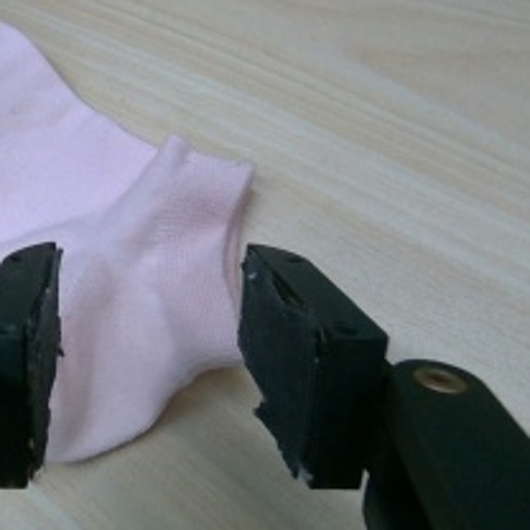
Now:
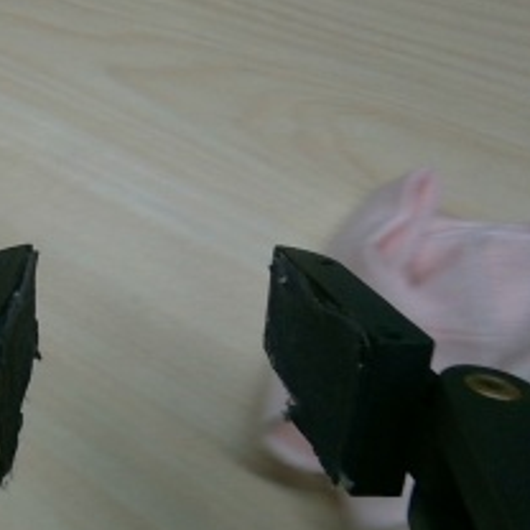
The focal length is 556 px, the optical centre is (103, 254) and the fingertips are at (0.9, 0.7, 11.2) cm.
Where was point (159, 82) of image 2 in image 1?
[431, 71]
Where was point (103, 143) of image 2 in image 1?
[361, 149]
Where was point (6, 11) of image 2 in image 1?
out of view
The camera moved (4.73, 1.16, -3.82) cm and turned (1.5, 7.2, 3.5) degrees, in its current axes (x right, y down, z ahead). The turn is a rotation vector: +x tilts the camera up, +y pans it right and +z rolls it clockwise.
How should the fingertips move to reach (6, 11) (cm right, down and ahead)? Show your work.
Match in image 1: out of view, so can't triangulate
Estimated depth ≈ 25.3 cm
Right of the camera = (x − centre x) × depth ÷ focal length = (6 − 103) × 25.3 ÷ 556 = -4.4 cm
Down from the camera = (y − centre y) × depth ÷ focal length = (11 − 254) × 25.3 ÷ 556 = -11.1 cm
From the fingertips = (right, down, depth) − fingertips = (-4.4, -11.1, 25.3) − (0.9, 0.7, 11.2) = (-5.3, -11.8, 14.1) cm
Between the fingers? no
